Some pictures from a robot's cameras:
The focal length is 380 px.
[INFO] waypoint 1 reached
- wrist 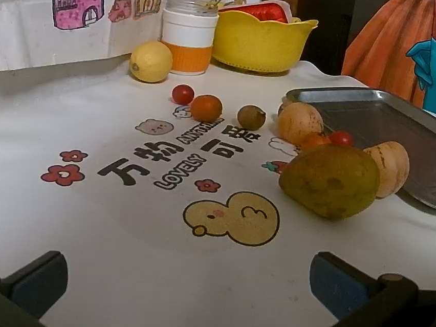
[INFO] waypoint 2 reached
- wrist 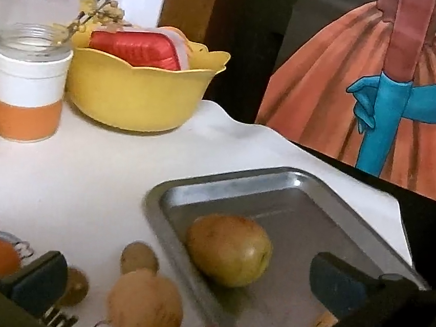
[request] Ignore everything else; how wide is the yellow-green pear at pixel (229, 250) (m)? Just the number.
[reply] 0.063
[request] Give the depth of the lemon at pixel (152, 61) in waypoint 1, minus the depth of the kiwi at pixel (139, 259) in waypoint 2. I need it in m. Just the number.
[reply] 0.227
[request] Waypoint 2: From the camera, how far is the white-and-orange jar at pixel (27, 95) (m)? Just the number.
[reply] 0.334
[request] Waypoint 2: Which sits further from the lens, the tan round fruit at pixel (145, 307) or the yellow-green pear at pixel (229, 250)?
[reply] yellow-green pear
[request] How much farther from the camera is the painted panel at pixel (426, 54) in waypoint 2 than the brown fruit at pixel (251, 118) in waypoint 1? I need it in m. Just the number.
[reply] 0.255
